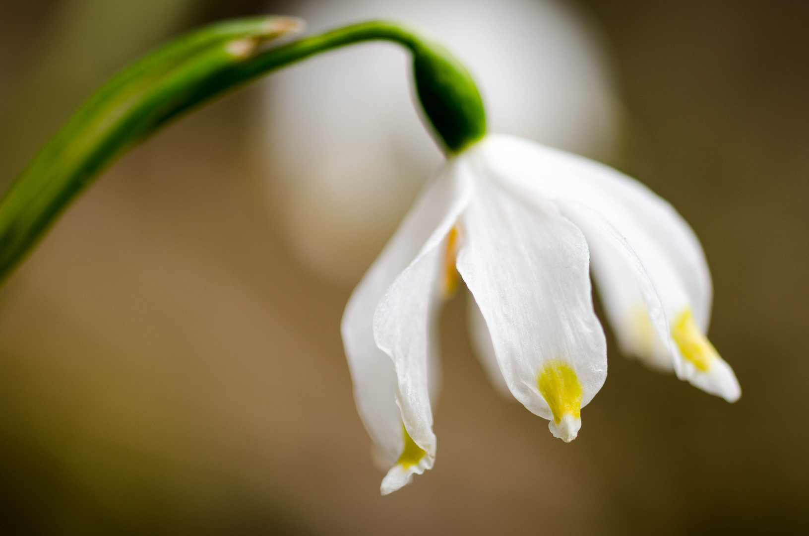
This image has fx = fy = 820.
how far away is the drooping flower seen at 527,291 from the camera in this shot 5.1 centimeters
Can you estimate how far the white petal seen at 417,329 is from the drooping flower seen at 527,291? 0.7 centimeters
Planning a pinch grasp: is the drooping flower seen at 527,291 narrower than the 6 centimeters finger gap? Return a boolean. true
